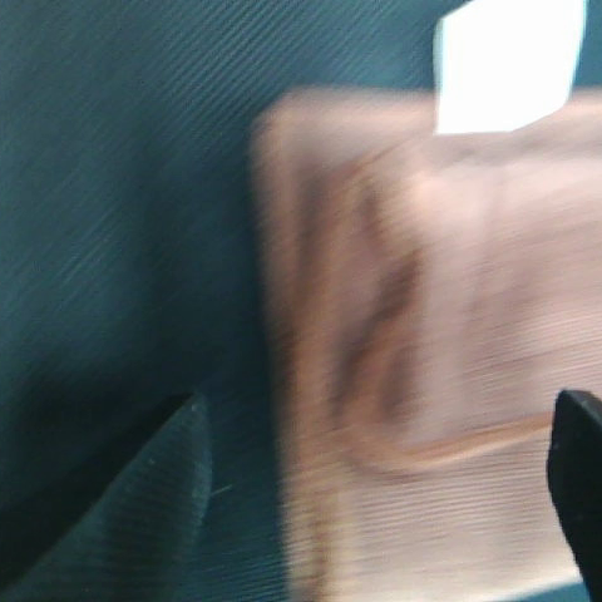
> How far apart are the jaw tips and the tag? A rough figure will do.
0.10 meters
